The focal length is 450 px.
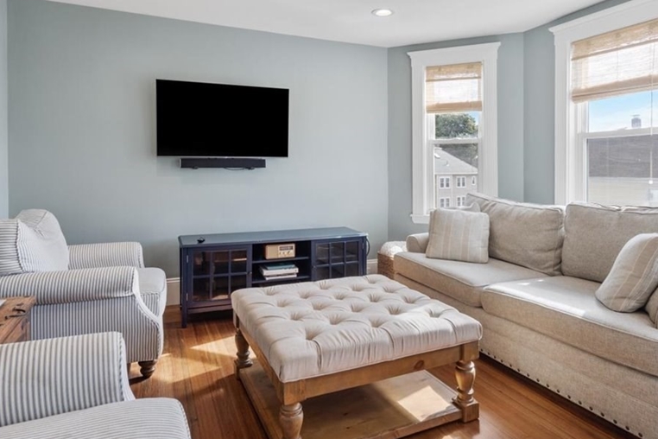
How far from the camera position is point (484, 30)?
3934 millimetres

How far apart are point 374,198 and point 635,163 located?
220 centimetres

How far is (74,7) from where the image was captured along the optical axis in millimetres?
3427

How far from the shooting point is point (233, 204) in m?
3.94

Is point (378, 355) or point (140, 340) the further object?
point (140, 340)

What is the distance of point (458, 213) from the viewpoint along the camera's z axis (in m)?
3.36

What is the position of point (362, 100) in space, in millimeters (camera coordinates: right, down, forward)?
(328, -1152, 4397)

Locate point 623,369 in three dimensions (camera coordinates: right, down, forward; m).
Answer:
(1.22, 0.62, 1.82)

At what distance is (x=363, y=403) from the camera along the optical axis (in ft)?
6.90

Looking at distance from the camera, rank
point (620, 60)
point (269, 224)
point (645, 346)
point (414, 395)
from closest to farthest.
point (645, 346) → point (414, 395) → point (620, 60) → point (269, 224)

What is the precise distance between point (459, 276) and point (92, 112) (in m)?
2.94

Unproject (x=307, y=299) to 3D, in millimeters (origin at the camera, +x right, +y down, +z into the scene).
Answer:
(-104, 404, 2289)

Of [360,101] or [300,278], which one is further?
[360,101]

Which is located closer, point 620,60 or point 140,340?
point 140,340

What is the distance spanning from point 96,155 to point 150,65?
819 millimetres

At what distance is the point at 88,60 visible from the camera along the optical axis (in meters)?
3.48

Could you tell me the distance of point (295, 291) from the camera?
93.8 inches

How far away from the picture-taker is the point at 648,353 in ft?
5.59

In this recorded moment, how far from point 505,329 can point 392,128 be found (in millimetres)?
2566

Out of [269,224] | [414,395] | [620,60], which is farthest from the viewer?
[269,224]

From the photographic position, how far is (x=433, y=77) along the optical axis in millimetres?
4283

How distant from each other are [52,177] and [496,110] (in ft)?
12.1

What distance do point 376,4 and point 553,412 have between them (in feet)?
9.44
